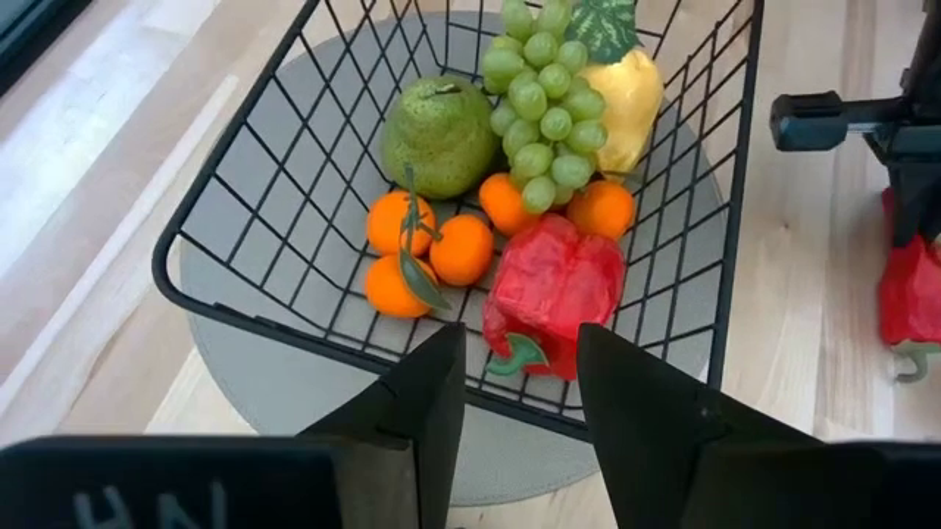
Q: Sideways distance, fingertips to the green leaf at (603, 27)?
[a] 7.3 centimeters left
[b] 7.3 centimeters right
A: b
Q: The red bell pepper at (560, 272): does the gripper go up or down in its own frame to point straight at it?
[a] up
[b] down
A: b
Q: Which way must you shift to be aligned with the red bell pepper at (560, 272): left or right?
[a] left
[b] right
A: b
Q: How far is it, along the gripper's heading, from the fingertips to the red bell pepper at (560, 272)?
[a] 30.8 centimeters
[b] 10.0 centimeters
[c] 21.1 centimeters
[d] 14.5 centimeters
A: d
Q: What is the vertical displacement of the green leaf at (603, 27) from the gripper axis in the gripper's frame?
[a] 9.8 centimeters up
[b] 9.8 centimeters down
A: a
